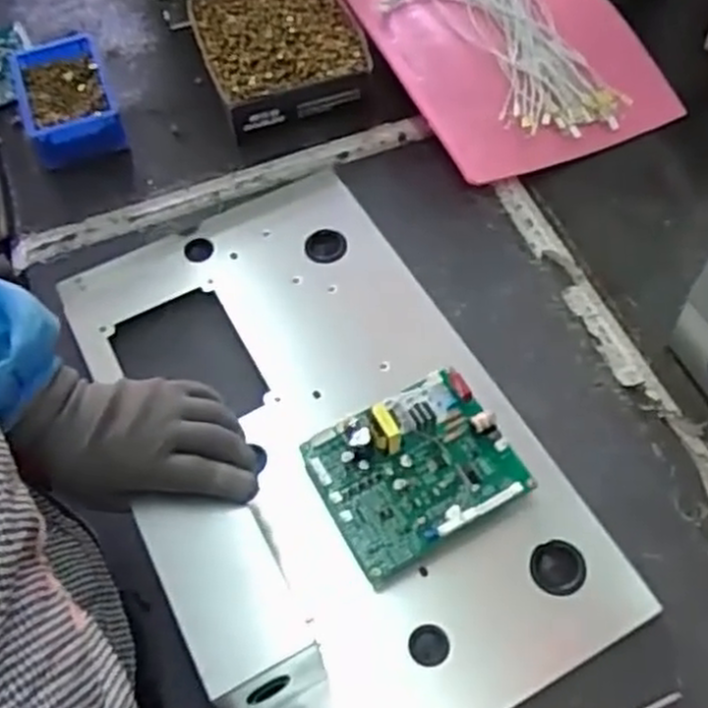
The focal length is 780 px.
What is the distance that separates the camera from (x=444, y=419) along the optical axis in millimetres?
640

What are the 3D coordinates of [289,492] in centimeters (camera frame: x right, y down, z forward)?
(-5.5, 11.7, 66.3)

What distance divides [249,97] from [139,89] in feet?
0.632

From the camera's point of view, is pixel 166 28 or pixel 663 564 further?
pixel 166 28

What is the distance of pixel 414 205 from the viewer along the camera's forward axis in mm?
828

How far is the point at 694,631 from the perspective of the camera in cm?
56.7

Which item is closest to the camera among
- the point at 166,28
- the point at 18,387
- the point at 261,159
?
the point at 18,387

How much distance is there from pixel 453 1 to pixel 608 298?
16.01 inches

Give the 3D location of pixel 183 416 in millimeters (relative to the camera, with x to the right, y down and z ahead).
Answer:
(-117, 43, 538)

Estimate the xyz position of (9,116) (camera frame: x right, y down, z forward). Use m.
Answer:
(-0.424, -0.292, 0.967)

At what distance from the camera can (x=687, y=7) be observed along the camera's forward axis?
91.9 centimetres

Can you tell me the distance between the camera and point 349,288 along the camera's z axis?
0.754 meters

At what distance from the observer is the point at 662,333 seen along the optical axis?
709mm

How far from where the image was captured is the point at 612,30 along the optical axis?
0.896 meters

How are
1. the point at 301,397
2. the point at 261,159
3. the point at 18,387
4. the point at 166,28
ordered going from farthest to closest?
the point at 166,28
the point at 261,159
the point at 301,397
the point at 18,387

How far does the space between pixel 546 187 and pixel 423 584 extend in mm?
435

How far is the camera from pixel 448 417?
0.641m

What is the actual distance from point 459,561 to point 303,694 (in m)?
0.154

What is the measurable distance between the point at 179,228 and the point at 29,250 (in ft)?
0.543

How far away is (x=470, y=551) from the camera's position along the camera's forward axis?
617 millimetres

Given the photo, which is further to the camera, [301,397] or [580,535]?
[301,397]

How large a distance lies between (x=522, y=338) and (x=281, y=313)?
8.99 inches

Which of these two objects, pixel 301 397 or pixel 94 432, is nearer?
pixel 94 432
